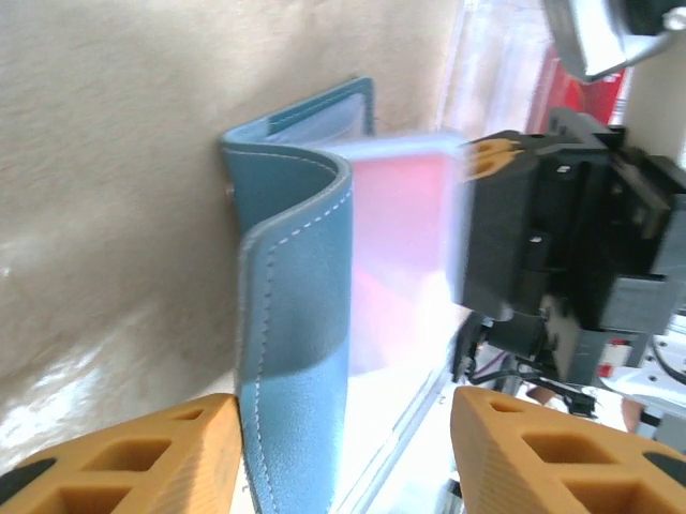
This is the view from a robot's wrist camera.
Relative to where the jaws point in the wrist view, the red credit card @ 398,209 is 3.3cm up.
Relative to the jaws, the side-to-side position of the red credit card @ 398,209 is 1.5cm to the right.
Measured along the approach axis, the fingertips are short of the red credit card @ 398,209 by 3.8cm.
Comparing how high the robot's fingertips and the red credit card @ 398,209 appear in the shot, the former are lower.
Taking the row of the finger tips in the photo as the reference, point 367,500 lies below it.
